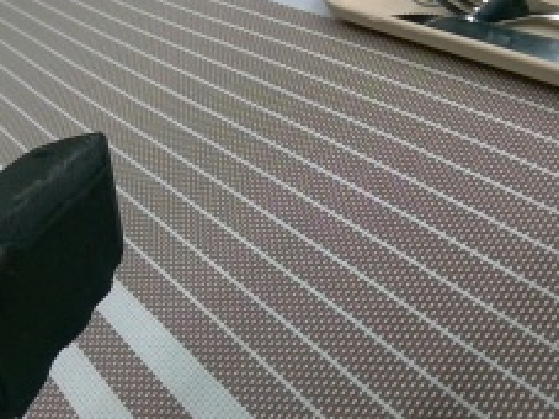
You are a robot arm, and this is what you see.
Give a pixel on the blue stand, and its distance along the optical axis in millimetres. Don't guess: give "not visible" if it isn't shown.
not visible
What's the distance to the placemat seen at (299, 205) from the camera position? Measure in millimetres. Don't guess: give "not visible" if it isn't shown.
Roughly 188 mm
